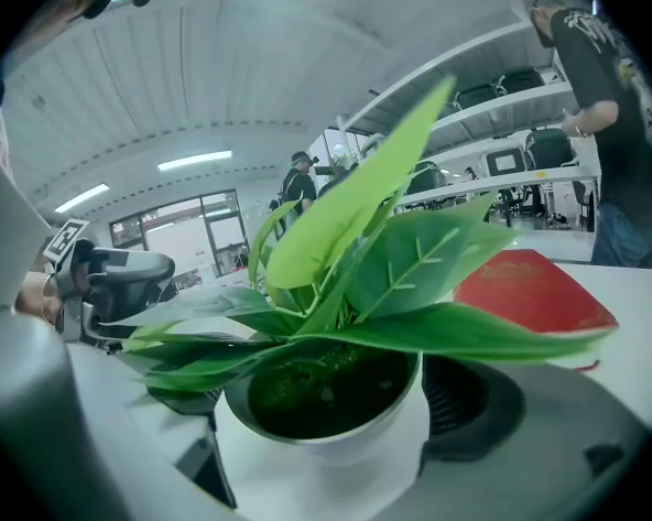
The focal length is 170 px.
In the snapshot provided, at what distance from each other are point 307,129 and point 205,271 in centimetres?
402.4

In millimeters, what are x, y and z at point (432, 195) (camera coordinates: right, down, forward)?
(764, -460, 1043)

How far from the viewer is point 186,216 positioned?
3.471 meters

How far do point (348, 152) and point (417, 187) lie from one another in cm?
78.1

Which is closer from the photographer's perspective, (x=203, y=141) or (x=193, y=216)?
(x=203, y=141)

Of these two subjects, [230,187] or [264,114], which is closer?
[264,114]

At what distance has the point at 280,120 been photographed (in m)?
2.370

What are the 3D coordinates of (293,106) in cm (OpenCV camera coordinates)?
(-50.2, -249.8, 208.4)

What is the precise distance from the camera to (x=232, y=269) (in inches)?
165.96

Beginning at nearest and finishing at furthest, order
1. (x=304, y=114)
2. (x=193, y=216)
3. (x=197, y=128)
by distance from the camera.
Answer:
(x=197, y=128) → (x=304, y=114) → (x=193, y=216)

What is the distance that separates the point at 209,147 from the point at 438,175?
354.5cm

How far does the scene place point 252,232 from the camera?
13.577 ft

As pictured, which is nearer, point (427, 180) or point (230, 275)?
point (427, 180)

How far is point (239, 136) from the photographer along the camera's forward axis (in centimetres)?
223.6

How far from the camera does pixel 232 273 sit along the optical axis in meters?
4.213

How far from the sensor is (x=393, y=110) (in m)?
1.198

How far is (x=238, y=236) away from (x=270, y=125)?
2921 mm

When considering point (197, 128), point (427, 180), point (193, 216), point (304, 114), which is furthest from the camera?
point (193, 216)

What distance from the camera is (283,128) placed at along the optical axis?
2.523 meters

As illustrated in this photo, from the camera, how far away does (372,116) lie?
1.282m

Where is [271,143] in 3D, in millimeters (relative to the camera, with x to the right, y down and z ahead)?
(-1141, -2484, 3000)

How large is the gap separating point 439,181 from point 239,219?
4540 millimetres

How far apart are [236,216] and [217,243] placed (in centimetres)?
91.0
